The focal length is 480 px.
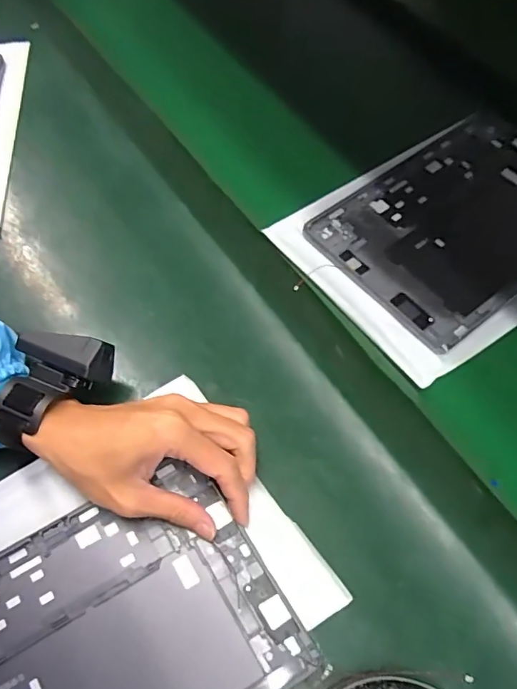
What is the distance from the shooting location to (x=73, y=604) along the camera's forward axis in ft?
0.92

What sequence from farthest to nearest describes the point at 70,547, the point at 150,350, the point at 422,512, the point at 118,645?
1. the point at 150,350
2. the point at 422,512
3. the point at 70,547
4. the point at 118,645

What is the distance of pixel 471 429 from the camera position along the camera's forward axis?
37.0 cm

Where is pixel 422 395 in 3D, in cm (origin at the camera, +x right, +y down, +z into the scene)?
(12.2, 4.4, 37.8)

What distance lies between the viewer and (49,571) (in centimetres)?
29.1

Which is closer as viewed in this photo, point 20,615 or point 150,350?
point 20,615

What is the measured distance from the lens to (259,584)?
0.30 m

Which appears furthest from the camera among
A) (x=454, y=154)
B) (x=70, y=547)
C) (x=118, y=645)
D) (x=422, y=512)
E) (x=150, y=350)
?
(x=454, y=154)

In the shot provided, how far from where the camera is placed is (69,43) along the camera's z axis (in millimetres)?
592

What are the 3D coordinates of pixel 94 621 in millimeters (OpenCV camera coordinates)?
(-108, 183, 278)

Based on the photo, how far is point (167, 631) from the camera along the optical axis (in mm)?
280

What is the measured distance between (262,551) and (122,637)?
0.11 meters

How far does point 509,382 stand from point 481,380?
2.2 centimetres

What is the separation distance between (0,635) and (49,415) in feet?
0.49

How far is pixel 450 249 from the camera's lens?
18.40 inches

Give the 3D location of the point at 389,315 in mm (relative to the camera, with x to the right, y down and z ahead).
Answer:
(104, -18, 416)

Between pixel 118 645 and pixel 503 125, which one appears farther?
pixel 503 125

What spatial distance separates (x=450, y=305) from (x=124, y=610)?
13.75 inches

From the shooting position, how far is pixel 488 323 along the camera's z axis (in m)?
0.42

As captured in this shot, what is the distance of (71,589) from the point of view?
0.29 meters

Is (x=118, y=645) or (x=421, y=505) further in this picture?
(x=421, y=505)

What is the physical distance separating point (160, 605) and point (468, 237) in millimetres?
405

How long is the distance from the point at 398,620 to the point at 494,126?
0.49 meters
